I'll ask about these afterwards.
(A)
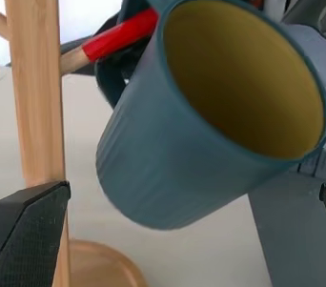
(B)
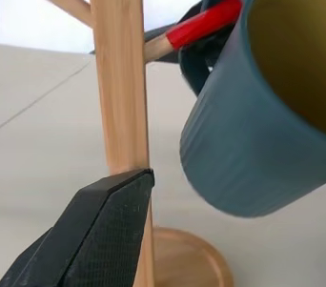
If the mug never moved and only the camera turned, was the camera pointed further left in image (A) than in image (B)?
no

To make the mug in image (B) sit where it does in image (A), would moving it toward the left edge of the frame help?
yes

